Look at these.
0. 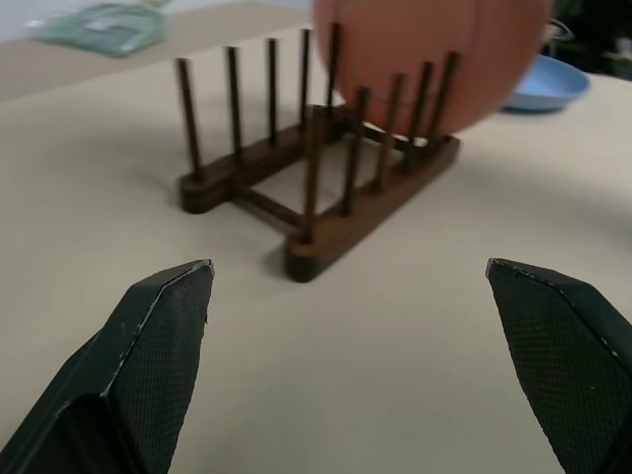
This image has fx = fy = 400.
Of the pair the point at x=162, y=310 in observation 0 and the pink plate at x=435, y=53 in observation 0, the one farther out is the pink plate at x=435, y=53 in observation 0.
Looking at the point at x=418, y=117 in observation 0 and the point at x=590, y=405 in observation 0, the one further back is the point at x=418, y=117 in observation 0.
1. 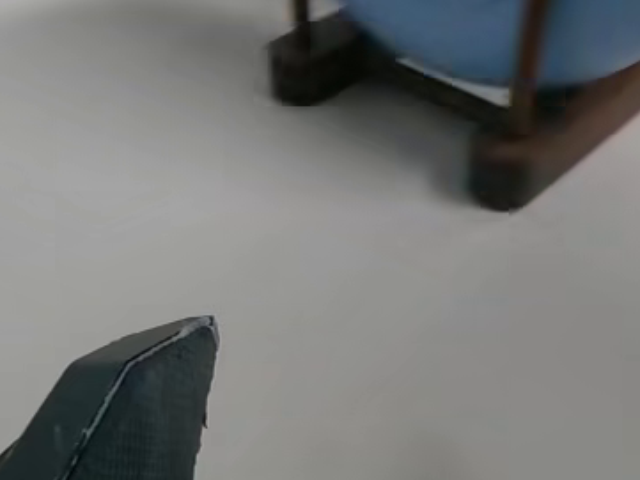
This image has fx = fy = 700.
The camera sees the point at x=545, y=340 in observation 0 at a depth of 78 millimeters.
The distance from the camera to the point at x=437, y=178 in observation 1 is 235 millimeters.
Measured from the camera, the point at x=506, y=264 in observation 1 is 201 millimeters away.
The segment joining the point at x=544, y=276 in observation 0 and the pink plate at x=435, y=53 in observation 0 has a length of 249 millimeters.
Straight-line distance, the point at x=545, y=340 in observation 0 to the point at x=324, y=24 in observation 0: 322 millimeters.
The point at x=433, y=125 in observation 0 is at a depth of 308 millimeters.
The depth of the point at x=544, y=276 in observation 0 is 82 millimeters.
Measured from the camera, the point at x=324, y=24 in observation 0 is 332 millimeters away.
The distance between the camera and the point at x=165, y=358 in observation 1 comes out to 85 millimeters.
